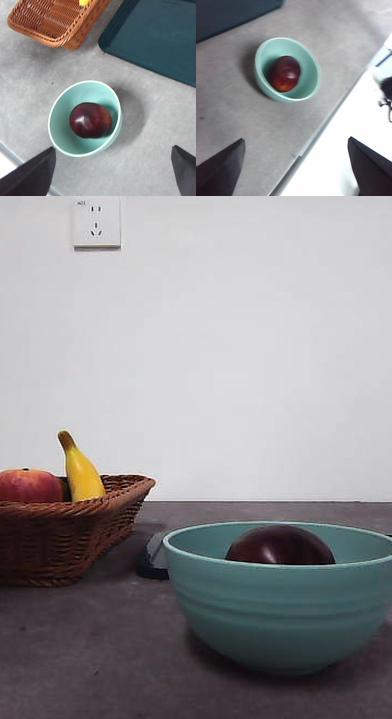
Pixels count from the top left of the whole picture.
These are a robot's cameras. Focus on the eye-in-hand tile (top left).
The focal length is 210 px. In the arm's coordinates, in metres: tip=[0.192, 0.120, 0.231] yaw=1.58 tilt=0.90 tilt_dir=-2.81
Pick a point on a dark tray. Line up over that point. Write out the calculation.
Dark tray: at (186, 37)
Spot straight below the gripper: (168, 187)
Offset right in the picture ≈ 0.057 m
Offset up in the picture ≈ 0.235 m
Picture right, in the arm's axes = (cos(yaw), sin(yaw)) = (cos(1.58), sin(1.58)) = (-0.009, 1.000)
Picture up, in the arm's axes = (-sin(yaw), cos(yaw)) = (-1.000, -0.009)
Move = offset right * picture right + offset up * picture up = 0.057 * (-0.009, 1.000) + 0.235 * (-1.000, -0.009) = (-0.236, 0.055) m
New position = tip + move = (0.192, 0.120) + (-0.236, 0.055) = (-0.044, 0.175) m
Length of the move = sqrt((-0.236)^2 + 0.055^2) = 0.242 m
Already lined up (within 0.02 m)? 0.242 >= 0.02, so no
